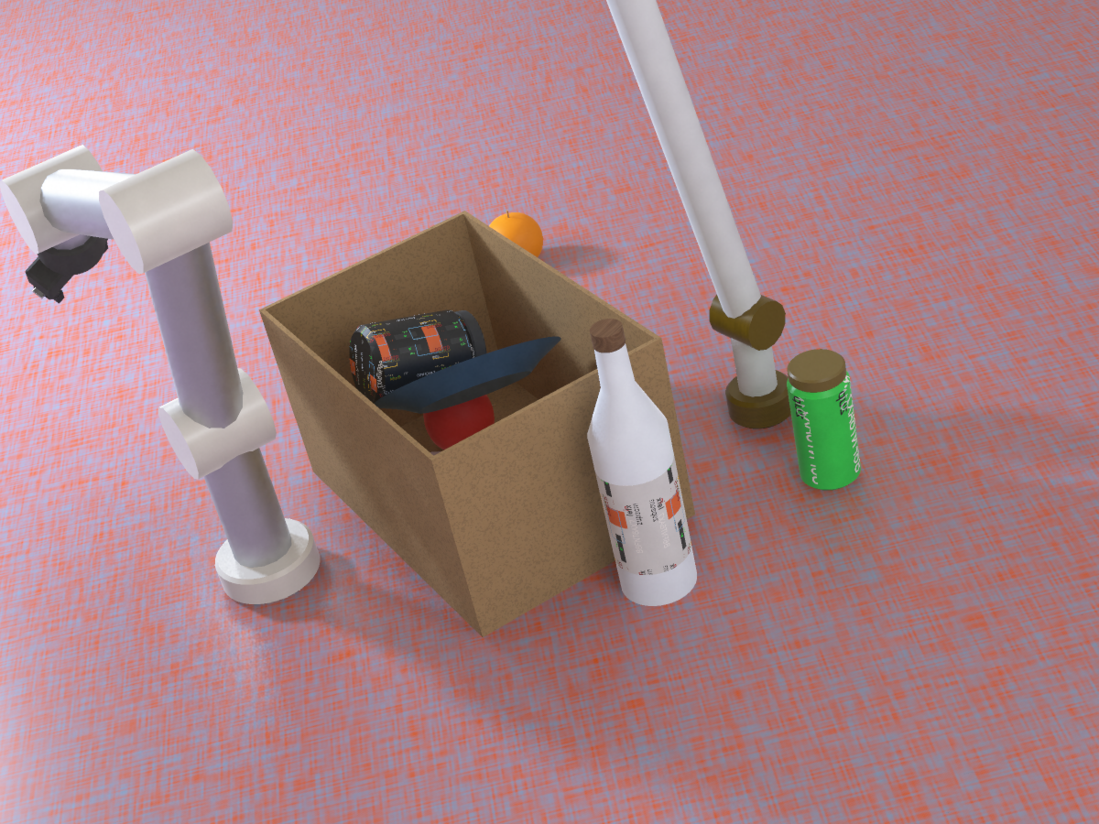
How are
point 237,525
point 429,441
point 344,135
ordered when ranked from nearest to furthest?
point 237,525 < point 429,441 < point 344,135

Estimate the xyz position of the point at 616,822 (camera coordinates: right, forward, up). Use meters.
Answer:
(0.058, 1.594, -0.351)

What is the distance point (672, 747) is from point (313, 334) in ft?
2.118

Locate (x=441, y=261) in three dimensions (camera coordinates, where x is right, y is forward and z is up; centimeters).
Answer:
(-12.0, 207.4, 16.8)

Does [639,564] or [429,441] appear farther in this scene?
[429,441]

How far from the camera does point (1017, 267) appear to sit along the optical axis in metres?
2.163

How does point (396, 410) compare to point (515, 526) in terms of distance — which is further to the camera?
point (396, 410)

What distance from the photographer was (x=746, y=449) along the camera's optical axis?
1983 mm

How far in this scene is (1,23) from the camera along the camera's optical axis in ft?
11.422

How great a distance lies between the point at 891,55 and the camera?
8.745 feet

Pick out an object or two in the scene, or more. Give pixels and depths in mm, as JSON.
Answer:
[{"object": "jar", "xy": [411, 349], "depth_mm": 1924}]

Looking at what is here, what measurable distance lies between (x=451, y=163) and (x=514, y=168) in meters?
0.104

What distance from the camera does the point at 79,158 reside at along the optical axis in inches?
72.59

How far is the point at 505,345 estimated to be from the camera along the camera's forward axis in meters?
2.138

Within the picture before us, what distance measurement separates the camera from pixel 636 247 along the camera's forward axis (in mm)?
2367

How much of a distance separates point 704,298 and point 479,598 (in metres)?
0.600

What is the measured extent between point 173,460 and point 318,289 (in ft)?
1.050

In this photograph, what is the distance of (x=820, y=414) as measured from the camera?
6.028 ft
